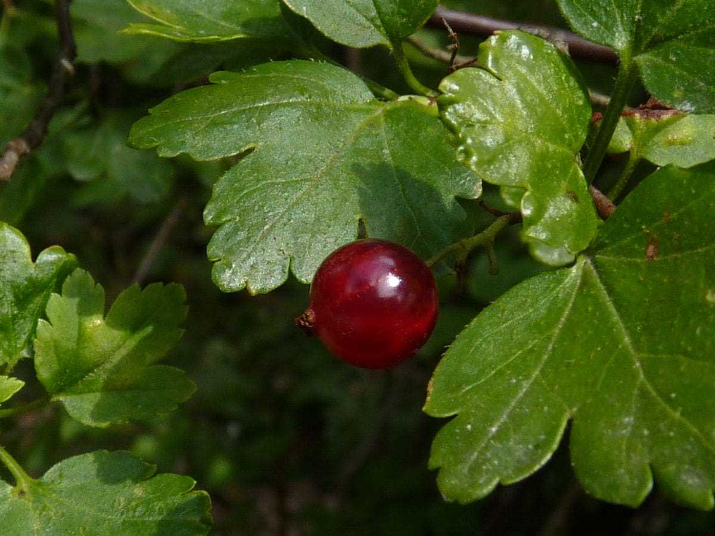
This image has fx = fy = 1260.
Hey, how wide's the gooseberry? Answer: 0.009 m
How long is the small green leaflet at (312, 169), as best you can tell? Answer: 0.027 m
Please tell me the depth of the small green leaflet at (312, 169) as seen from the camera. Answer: 0.095 m
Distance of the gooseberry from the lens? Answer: 0.088 m
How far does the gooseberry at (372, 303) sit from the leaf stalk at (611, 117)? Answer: 0.022 m
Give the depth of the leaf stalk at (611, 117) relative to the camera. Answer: 0.090 m
